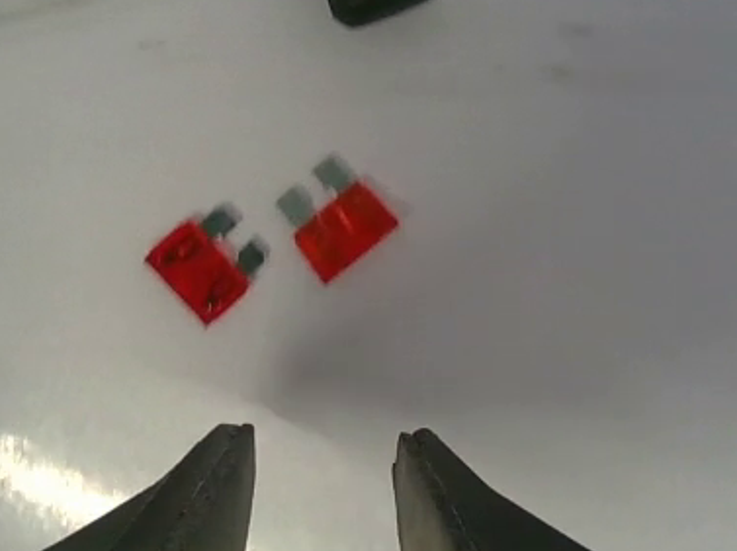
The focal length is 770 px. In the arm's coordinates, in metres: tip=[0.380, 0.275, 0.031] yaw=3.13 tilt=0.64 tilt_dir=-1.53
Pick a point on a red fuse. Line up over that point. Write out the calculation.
Red fuse: at (339, 233)
Where the gripper would land: (314, 419)
Gap right in the image ≈ 0.006 m
Gap up in the image ≈ 0.039 m
Image right, in the arm's axes = (cos(yaw), sin(yaw)) = (cos(3.13), sin(3.13)) = (-1.000, 0.012)
Image up, in the arm's axes = (-sin(yaw), cos(yaw)) = (-0.012, -1.000)
Move = gap right × image right + gap up × image up = 0.006 × (-1.000, 0.012) + 0.039 × (-0.012, -1.000) = (-0.006, -0.039) m
New position = tip + move = (0.380, 0.275) + (-0.006, -0.039) = (0.374, 0.236) m
Distance to move = √((-0.006)² + (-0.039)²) = 0.039 m
Already lined up (within 0.02 m)? 0.039 ≥ 0.02, so no
